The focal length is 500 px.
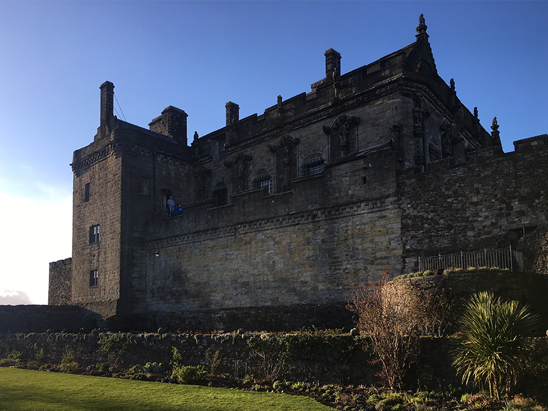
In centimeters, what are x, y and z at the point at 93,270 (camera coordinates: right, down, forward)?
(-1093, 394, 3050)

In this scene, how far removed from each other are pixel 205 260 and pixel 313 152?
319 inches

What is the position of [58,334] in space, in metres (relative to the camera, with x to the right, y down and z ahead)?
(-9.06, 5.42, 21.16)

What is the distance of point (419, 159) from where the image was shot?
22516 mm

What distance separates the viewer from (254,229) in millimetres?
24266

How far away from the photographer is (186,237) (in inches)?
1093

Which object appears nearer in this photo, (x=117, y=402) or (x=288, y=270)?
(x=117, y=402)

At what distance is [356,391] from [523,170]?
9832mm

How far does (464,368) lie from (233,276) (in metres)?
14.8

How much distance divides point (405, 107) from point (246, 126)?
10869mm

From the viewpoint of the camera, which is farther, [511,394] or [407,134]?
[407,134]

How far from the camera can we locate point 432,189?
1894 cm

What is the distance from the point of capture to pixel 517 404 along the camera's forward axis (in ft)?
32.7

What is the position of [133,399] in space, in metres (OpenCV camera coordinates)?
(-3.56, 4.90, 12.74)

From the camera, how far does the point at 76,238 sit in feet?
106

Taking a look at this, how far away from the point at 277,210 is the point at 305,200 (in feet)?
5.42

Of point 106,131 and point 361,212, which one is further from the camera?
point 106,131

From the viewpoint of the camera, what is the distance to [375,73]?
2439 cm

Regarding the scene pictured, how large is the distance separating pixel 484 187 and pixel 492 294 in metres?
6.34

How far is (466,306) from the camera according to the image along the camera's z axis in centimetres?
1288

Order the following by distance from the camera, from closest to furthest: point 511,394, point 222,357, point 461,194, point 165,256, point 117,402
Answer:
point 511,394 → point 117,402 → point 222,357 → point 461,194 → point 165,256

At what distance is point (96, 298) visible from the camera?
2958 cm

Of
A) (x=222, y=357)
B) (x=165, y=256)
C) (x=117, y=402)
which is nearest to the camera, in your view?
(x=117, y=402)
